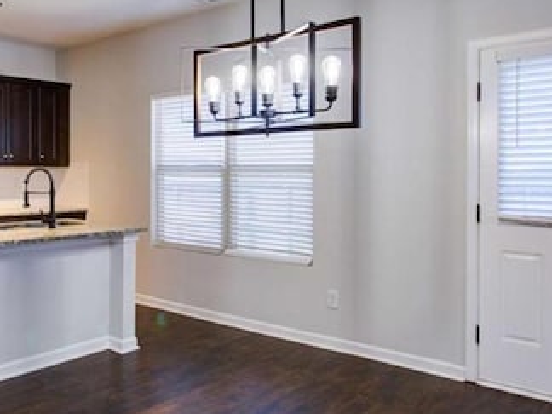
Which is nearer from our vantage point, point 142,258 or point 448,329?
point 448,329

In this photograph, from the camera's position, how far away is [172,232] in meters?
5.58

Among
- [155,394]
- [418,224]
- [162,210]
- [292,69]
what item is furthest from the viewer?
[162,210]

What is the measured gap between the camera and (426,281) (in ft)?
13.4

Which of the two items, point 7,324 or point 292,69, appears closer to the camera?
point 292,69

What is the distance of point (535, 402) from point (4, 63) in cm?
568

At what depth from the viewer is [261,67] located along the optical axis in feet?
8.81

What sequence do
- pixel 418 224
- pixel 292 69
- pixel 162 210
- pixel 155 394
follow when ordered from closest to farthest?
pixel 292 69, pixel 155 394, pixel 418 224, pixel 162 210

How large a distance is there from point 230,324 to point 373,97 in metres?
2.21

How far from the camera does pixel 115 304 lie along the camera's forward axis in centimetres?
424

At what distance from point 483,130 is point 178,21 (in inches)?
113

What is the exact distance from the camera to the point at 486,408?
3.52 m

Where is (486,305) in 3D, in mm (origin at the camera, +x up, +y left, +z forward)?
(-609, -1271, 3876)

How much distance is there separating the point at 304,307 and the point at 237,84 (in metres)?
2.33

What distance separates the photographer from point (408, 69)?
13.5 ft

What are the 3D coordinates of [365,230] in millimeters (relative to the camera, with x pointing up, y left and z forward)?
(-170, -615, 4342)

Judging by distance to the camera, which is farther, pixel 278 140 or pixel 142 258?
pixel 142 258

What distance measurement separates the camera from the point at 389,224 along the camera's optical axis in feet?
13.9

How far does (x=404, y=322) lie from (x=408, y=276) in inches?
12.4

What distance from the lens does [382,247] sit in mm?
4262

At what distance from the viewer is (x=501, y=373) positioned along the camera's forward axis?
3.83m

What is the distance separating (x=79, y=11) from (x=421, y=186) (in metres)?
3.21

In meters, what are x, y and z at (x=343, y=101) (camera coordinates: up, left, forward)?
(0.75, -0.46, 4.35)
